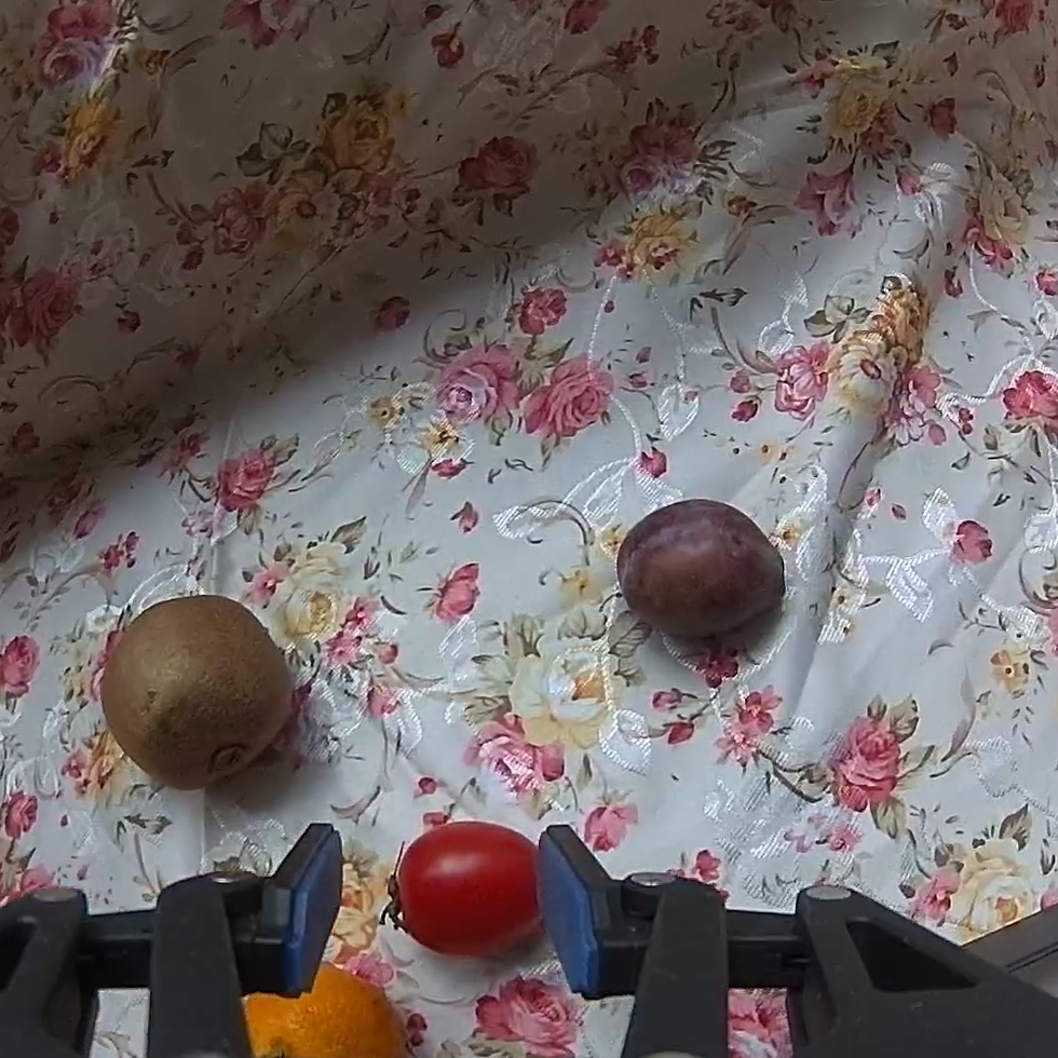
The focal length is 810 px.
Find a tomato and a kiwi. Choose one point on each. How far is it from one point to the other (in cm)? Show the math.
Tomato: at (464, 881), depth ≈ 18.0 cm
Kiwi: at (194, 681), depth ≈ 19.8 cm
Offset across the image ≈ 8.1 cm
Depth offset = 19.8 − 18.0 = 1.8 cm
Straight-line distance = √(offset across the image² + depth offset²) = √(8.1² + 1.8²) = 8.3 cm
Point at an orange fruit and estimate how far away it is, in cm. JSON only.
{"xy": [344, 1022], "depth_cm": 17.4}
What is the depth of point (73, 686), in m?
0.256
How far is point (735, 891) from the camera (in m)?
0.186
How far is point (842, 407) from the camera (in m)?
0.201
